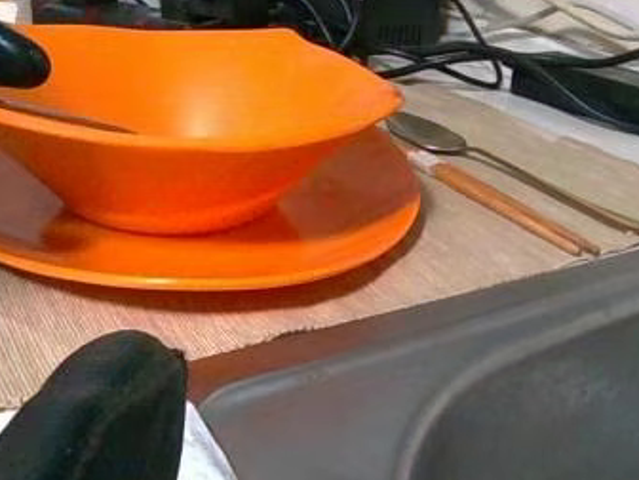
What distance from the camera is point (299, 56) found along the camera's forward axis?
1.313 ft

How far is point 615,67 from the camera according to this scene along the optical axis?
584mm

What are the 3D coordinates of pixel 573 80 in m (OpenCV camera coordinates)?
(0.195, -0.122, 0.579)

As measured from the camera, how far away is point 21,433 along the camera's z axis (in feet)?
0.237

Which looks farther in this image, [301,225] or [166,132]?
[166,132]

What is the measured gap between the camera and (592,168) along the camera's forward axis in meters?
0.460

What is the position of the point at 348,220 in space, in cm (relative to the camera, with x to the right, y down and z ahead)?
(1.3, -0.9, 33.8)

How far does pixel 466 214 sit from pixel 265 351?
0.551ft

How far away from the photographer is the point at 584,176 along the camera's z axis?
0.445 meters

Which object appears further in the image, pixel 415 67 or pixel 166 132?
pixel 415 67

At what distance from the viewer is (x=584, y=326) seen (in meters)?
0.297

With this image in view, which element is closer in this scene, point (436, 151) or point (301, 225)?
point (301, 225)

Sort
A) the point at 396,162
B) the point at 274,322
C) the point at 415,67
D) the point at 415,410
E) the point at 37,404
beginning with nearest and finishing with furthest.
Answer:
the point at 37,404
the point at 415,410
the point at 274,322
the point at 396,162
the point at 415,67

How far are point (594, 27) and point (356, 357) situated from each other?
1.549 feet

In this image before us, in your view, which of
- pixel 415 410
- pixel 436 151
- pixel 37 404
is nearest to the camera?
pixel 37 404

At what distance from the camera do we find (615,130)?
54.7 centimetres

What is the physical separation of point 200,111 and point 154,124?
2.4cm

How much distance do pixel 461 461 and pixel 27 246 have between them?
169 millimetres

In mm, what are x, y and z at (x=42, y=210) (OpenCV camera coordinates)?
(-109, -11, 315)

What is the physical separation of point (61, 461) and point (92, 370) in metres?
0.017

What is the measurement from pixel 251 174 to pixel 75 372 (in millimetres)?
202

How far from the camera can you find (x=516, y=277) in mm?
321

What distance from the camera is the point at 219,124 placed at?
40.1 cm
